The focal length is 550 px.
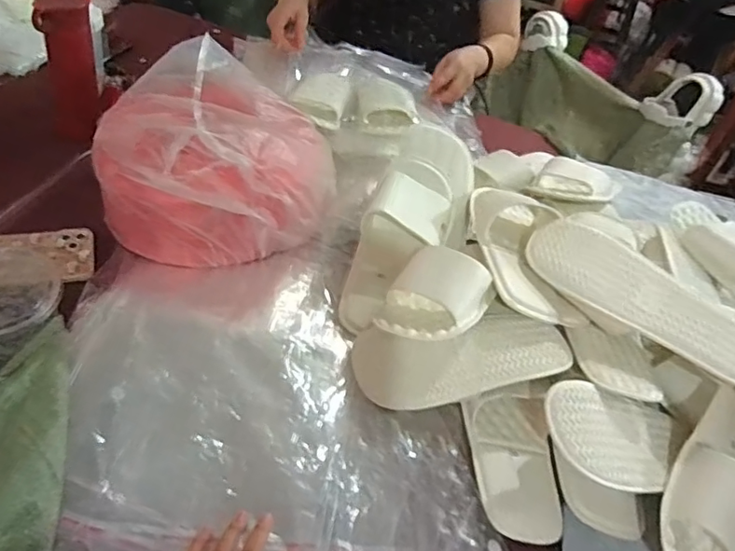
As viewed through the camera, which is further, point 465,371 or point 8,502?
point 465,371

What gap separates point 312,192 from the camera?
62.6cm

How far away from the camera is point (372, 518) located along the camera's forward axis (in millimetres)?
531

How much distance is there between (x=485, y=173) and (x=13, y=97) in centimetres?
73.7

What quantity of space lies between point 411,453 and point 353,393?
0.082m

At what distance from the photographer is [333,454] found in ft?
1.818

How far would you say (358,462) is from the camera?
0.560 meters

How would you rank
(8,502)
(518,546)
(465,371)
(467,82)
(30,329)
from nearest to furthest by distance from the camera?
(8,502) < (30,329) < (518,546) < (465,371) < (467,82)

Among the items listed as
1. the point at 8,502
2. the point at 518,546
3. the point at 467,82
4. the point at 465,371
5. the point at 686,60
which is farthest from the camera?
the point at 686,60

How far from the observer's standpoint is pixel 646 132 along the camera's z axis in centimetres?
118.1

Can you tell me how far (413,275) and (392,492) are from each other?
23.2 centimetres

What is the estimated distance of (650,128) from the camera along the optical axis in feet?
3.884

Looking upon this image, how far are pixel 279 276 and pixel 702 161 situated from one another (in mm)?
1146

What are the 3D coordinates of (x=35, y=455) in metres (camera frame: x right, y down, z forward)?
(-0.279, 0.151, 0.439)

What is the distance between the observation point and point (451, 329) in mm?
602

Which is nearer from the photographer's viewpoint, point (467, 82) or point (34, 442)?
point (34, 442)

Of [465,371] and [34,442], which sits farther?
[465,371]

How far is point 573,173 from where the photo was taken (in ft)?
2.855

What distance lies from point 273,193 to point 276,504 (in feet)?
0.994

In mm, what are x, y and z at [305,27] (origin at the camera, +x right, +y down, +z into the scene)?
(-117, -464, 976)

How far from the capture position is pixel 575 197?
838mm

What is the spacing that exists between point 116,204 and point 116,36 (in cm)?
55.3

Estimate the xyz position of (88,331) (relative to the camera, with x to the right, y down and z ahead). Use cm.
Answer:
(-29.8, 6.0, 55.2)
